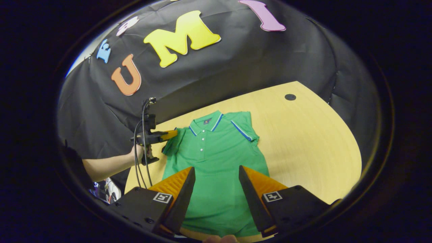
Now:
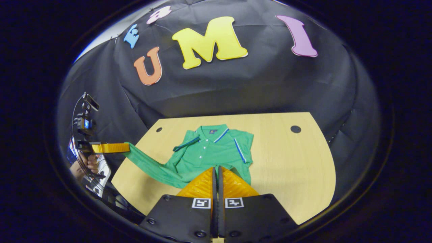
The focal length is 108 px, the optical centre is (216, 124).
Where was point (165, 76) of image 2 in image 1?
[144, 80]
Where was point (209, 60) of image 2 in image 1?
[185, 52]
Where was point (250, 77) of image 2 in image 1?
[229, 59]
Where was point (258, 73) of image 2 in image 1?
[235, 53]
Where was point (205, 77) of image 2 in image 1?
[185, 70]
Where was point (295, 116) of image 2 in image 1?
[285, 87]
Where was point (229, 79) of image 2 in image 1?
[208, 66]
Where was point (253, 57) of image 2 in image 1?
[227, 40]
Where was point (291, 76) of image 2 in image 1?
[268, 50]
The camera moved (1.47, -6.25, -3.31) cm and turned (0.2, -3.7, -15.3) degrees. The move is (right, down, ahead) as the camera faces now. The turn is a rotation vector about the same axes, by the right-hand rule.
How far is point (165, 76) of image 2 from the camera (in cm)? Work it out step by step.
In image 1: (144, 80)
Lens distortion: too large to triangulate
Depth by eye ≈ 56.2 cm
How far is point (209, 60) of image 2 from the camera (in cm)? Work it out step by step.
In image 1: (185, 52)
Lens distortion: too large to triangulate
Depth by eye ≈ 44.0 cm
